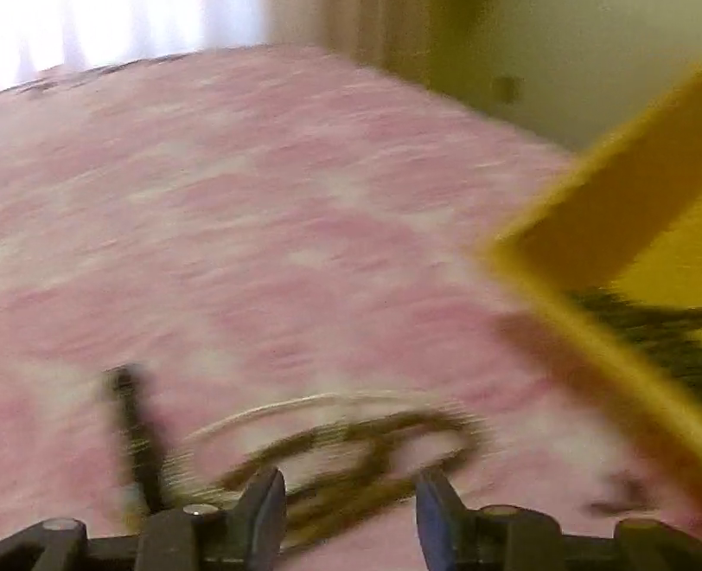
how far away is pixel (8, 470) from the camera in this shot
In millimetres, please.
243

Tell me the distance between the yellow tray located at (552, 261) and pixel (350, 109). In millimetres, please.
511

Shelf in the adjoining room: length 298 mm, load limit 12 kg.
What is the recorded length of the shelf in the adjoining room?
298 mm.

How far back from the lens is the yellow tray located at (552, 261) in millimetres?
325

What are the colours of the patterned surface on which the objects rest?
Pink and white.

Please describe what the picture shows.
The picture is a blurry view from above a gripper of a patterned surface with a looped brown item, a pale thin loop, a dark slender object and part of an open container.

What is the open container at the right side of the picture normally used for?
It is normally used for holding and storing items.

